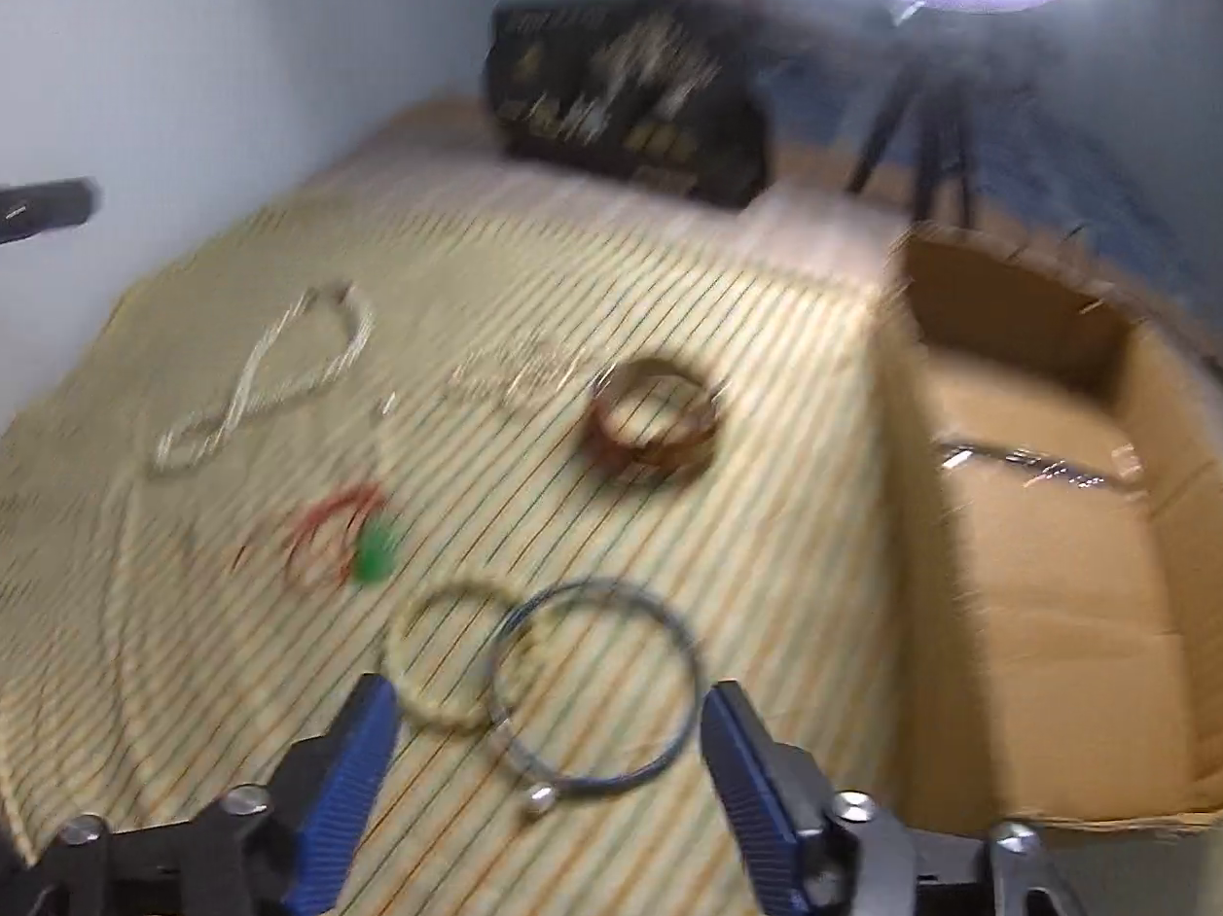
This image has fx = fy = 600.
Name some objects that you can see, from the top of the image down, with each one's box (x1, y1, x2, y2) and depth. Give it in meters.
black tripod: [845, 55, 975, 229]; 0.234 m
brown bangle: [583, 355, 722, 479]; 0.221 m
red string bracelet: [284, 483, 386, 586]; 0.246 m

